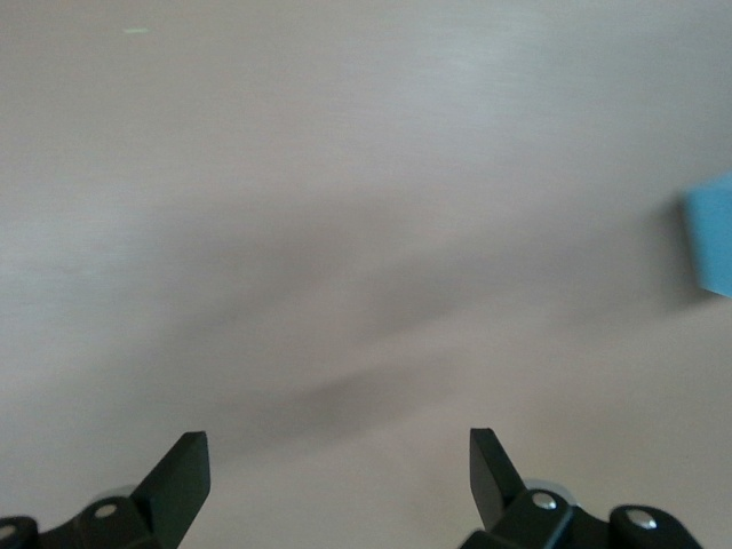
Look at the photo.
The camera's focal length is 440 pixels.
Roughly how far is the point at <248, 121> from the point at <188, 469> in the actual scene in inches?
6.1 inches.
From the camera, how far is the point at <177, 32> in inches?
7.9 inches.
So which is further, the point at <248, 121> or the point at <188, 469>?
The point at <248, 121>.
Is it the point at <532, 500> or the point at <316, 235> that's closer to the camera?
The point at <532, 500>.
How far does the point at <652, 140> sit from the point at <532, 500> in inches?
7.8 inches.
